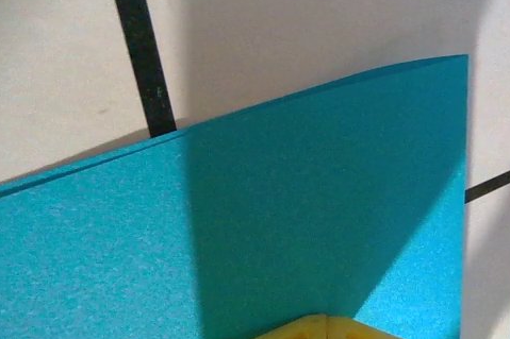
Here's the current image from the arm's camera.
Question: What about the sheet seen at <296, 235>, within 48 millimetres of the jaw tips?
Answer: Yes.

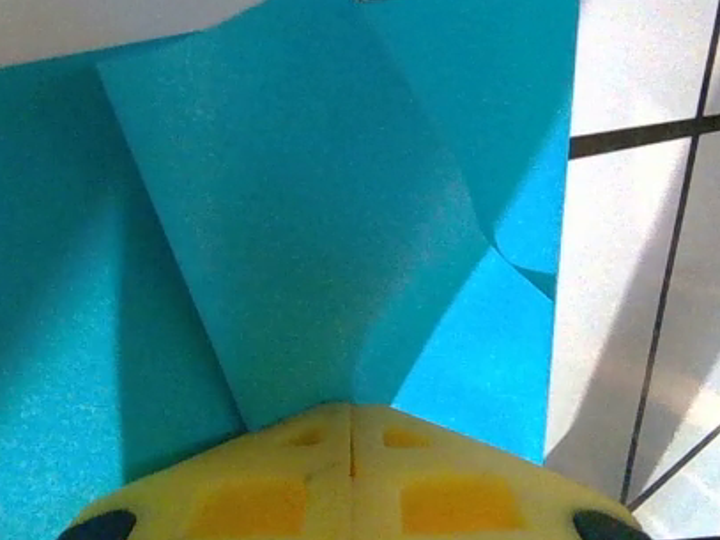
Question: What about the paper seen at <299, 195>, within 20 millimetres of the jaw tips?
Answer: No.

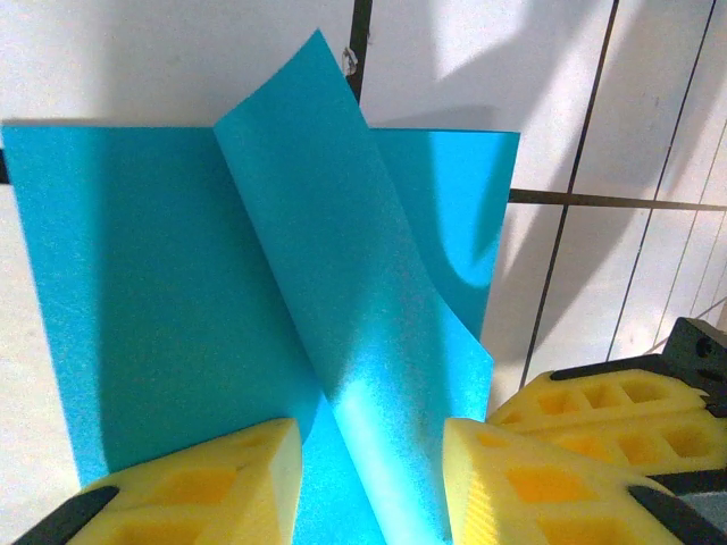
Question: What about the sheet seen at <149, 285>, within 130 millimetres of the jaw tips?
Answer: Yes.

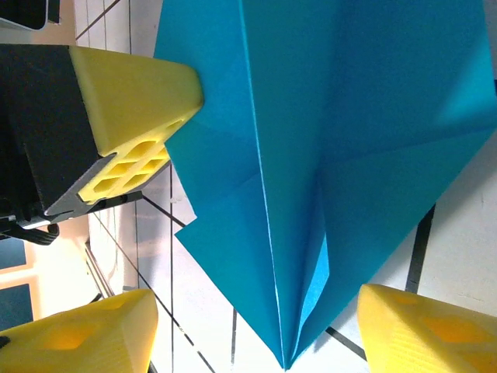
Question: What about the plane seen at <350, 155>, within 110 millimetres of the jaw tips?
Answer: Yes.

